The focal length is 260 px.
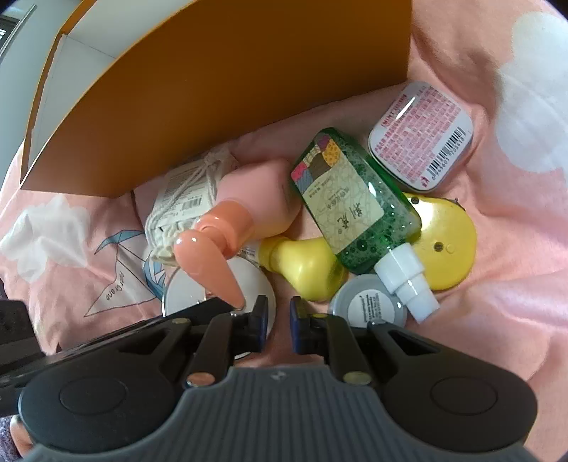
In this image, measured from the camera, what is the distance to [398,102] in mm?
126

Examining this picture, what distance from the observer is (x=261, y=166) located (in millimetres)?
165

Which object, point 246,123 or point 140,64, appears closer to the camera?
point 140,64

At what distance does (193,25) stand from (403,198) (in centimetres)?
12.6

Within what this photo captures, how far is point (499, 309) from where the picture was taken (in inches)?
3.88

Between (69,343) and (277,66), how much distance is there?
29.0 cm

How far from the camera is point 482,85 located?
94 millimetres

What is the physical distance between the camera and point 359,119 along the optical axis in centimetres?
15.2

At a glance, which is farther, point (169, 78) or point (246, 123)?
point (246, 123)

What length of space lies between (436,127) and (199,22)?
127mm

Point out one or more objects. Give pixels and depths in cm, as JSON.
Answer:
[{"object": "yellow plastic bottle", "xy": [305, 266], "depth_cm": 14.7}]

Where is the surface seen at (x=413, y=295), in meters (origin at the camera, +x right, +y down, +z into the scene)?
(0.063, 0.026, 0.114)

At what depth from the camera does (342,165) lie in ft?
0.449

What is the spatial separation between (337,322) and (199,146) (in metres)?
0.166

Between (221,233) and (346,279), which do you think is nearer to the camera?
(221,233)

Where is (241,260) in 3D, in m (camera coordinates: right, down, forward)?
(-0.026, 0.014, 0.179)

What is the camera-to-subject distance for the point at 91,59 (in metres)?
0.214

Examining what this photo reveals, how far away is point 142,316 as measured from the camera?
236mm
